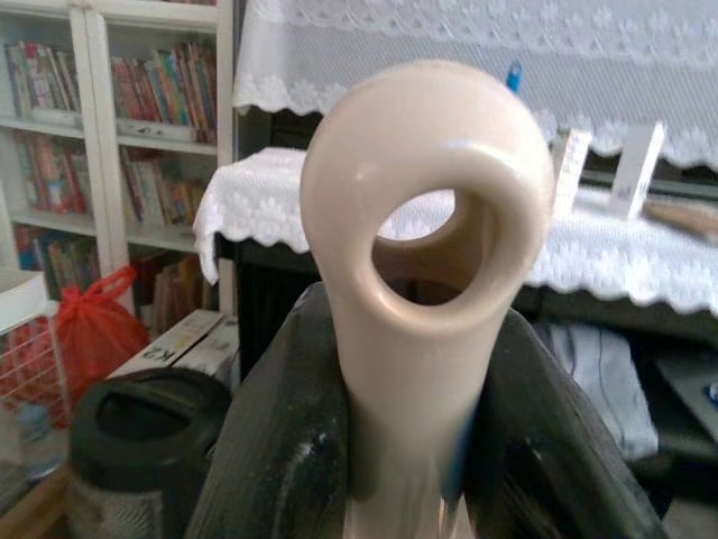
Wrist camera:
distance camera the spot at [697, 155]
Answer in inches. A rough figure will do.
about 32in
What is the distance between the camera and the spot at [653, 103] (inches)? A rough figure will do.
about 32in
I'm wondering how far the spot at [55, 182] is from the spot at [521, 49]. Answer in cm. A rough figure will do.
about 120cm
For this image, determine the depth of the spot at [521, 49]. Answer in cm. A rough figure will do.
about 81cm
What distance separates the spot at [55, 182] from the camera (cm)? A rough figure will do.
about 121cm
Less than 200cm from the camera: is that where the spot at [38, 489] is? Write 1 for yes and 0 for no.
1
